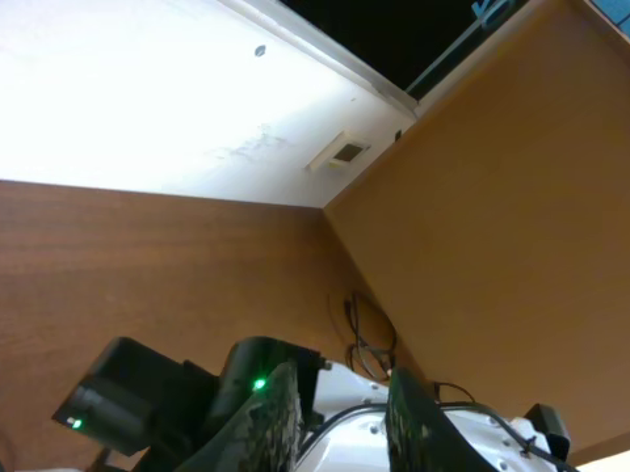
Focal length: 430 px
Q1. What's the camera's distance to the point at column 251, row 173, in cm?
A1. 90.6 centimeters

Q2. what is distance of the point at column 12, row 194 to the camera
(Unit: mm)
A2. 606 millimeters

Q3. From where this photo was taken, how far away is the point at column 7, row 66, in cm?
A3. 48.2 centimeters

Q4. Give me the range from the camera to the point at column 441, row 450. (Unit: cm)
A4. 6.0 centimeters

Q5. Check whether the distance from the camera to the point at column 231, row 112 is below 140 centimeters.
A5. yes

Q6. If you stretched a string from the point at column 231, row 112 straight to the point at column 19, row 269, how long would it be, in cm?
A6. 37.1 centimeters

